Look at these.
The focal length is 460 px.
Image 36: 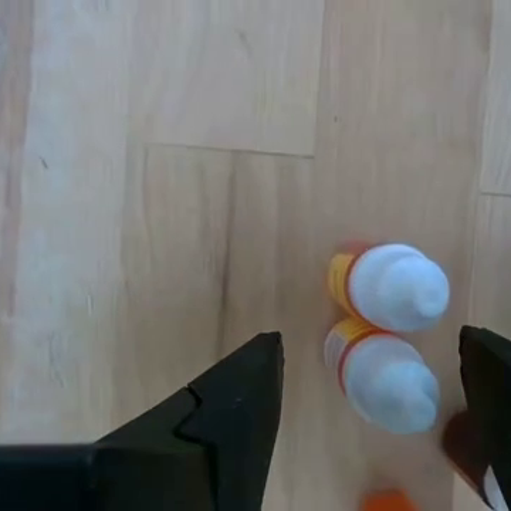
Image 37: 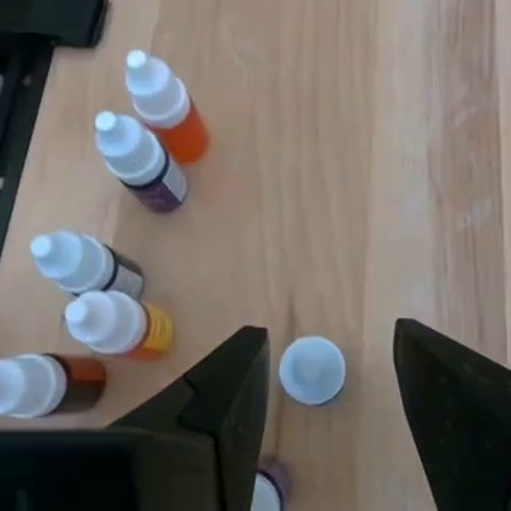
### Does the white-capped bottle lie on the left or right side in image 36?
right

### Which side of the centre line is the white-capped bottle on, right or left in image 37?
left

